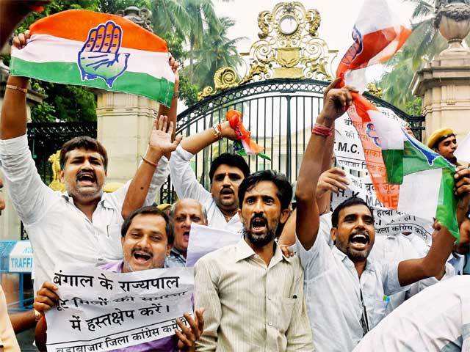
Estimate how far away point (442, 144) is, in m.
4.523
